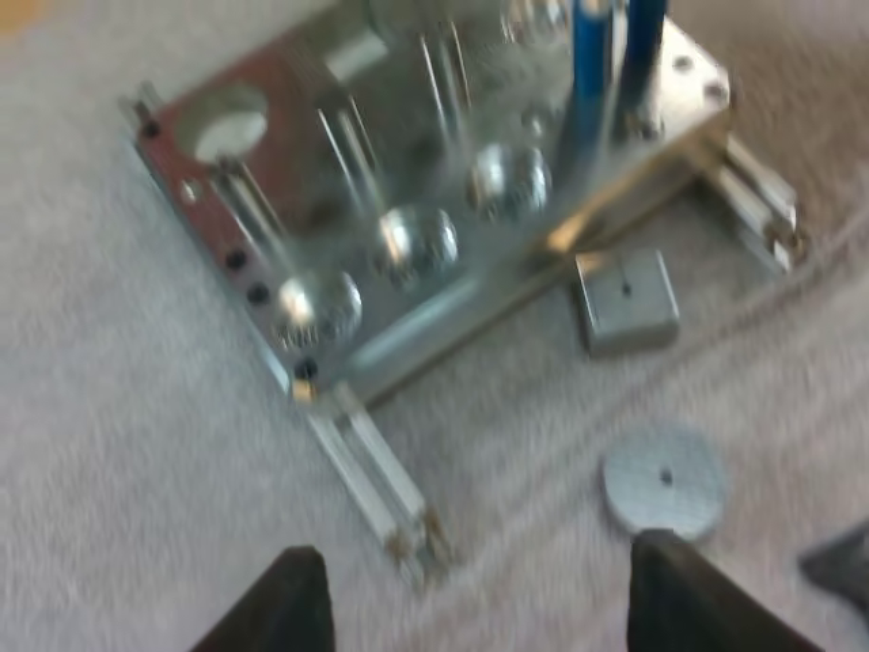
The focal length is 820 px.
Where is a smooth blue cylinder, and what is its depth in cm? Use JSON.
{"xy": [592, 23], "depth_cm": 35.2}
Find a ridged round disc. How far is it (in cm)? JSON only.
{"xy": [666, 478], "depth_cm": 34.3}
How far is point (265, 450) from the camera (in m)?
0.405
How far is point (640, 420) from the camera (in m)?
0.383
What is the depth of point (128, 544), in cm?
39.6
